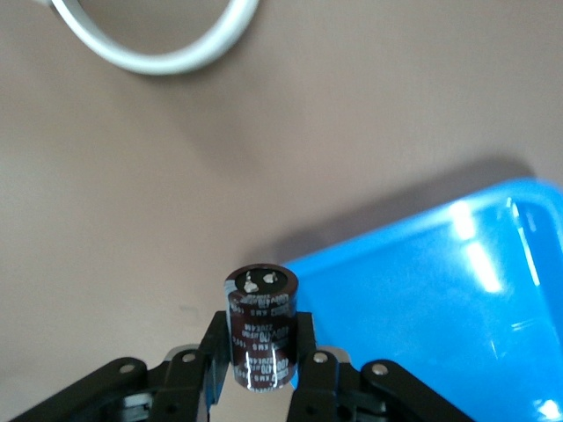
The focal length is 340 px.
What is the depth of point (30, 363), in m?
0.434
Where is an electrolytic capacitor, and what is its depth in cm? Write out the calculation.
Position in the image: (259, 327)
Edge pixels: (261, 264), (261, 391)
Apparent span = 391 - 264 = 127 px
True span ~ 5.4 cm
Distance from the camera = focal length * true span / apparent span = 340 * 5.4 / 127 = 14.5 cm
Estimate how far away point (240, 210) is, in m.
0.306
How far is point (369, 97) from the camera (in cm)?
25.4
